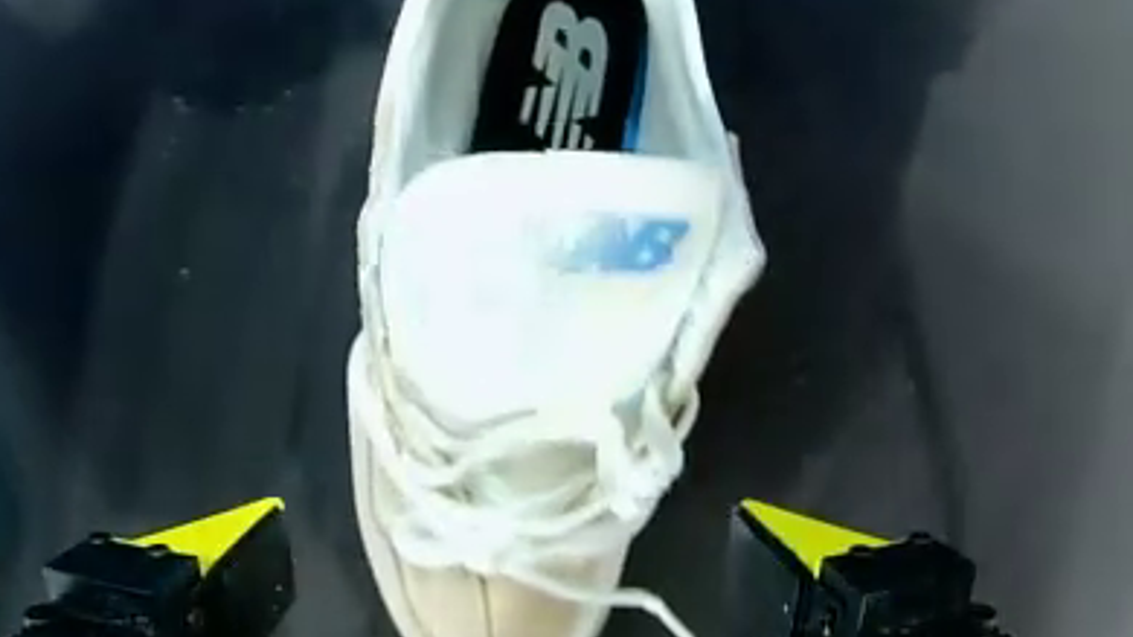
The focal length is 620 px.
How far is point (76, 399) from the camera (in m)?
0.241
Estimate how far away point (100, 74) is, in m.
0.236
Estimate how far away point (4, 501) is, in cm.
24.3
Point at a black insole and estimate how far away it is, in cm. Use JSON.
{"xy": [565, 62], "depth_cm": 19.3}
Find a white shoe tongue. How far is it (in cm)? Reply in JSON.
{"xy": [538, 271], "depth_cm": 12.9}
